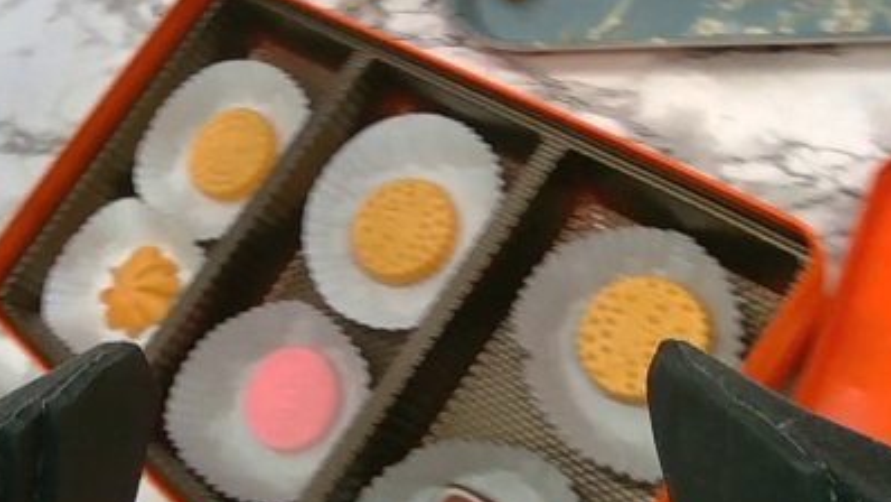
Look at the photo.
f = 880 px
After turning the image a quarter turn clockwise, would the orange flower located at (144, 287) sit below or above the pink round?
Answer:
above
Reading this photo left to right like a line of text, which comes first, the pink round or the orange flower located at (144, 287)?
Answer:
the orange flower
